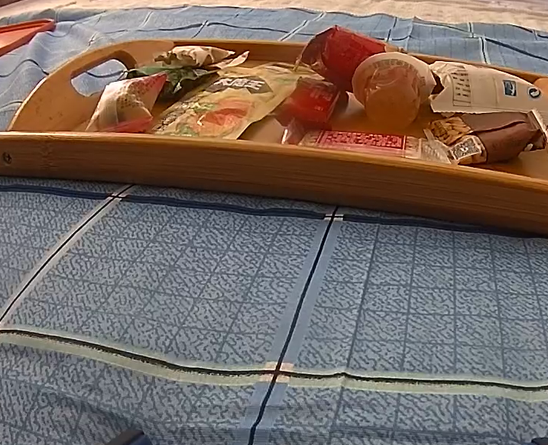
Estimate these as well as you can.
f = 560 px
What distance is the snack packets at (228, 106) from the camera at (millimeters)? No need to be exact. 353
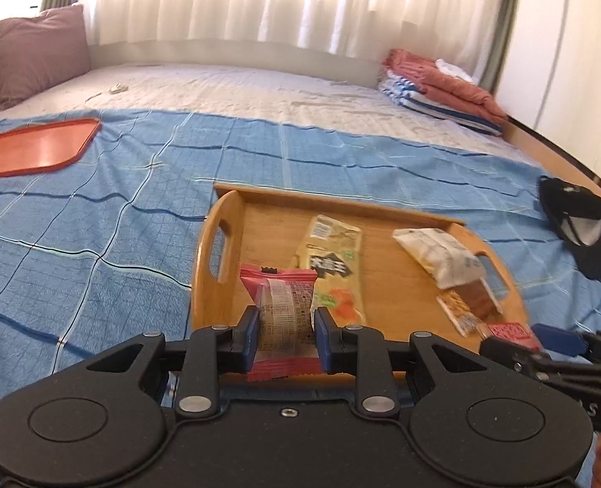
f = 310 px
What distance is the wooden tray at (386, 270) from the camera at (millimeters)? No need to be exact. 344
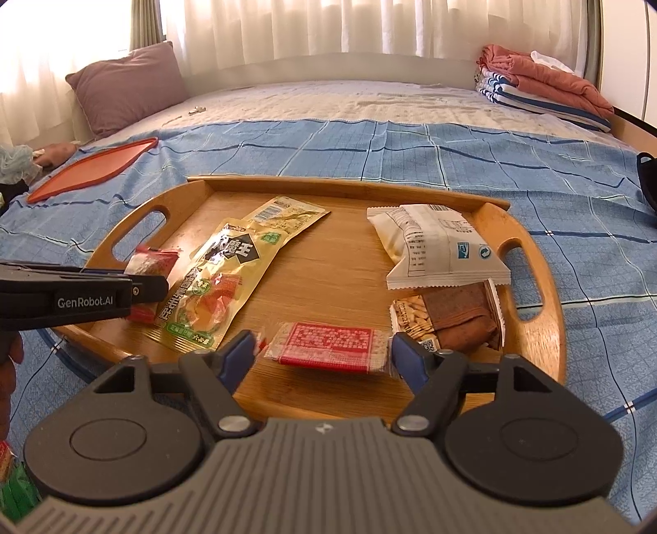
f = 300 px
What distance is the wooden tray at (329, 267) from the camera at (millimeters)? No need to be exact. 234
